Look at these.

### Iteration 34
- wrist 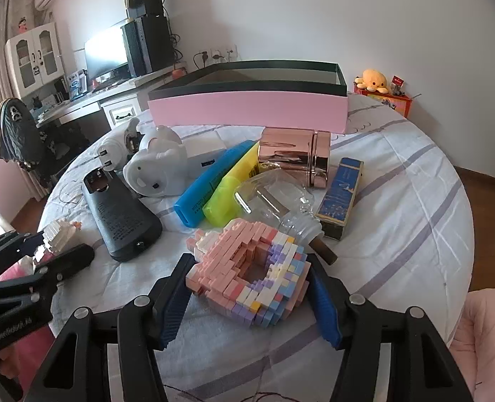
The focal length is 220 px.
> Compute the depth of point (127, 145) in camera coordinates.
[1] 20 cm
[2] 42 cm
[1]
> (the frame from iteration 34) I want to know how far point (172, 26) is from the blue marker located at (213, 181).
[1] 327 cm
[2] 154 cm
[2]

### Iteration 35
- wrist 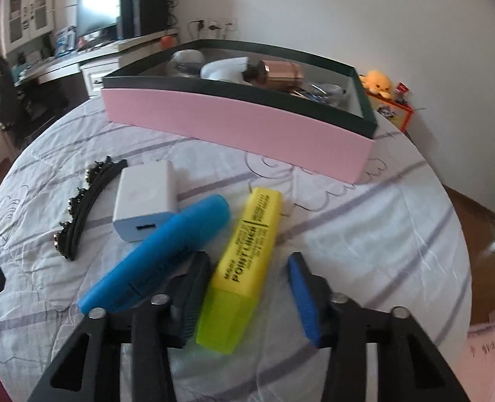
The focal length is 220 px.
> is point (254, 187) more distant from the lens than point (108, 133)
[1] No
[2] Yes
[1]
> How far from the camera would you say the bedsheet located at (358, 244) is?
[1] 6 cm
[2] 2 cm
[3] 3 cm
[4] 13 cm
[4]
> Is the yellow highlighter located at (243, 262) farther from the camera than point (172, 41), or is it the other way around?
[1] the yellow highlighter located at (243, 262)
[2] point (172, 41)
[2]

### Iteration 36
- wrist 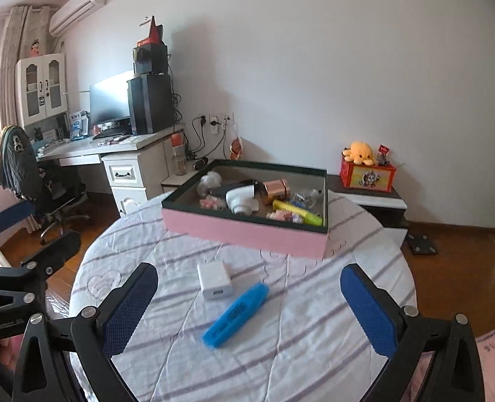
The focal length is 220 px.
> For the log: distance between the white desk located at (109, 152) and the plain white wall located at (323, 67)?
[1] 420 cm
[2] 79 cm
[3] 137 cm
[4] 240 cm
[3]
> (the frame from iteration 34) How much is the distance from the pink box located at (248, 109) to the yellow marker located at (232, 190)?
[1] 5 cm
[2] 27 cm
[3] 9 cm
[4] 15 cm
[4]
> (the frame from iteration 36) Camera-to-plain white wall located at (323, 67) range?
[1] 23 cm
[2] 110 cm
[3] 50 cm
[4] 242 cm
[2]
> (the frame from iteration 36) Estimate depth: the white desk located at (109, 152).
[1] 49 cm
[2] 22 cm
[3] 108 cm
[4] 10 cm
[3]
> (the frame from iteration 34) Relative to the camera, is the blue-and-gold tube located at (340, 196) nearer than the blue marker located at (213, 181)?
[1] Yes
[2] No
[1]
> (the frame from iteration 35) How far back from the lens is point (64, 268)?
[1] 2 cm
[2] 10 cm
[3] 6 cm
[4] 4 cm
[2]
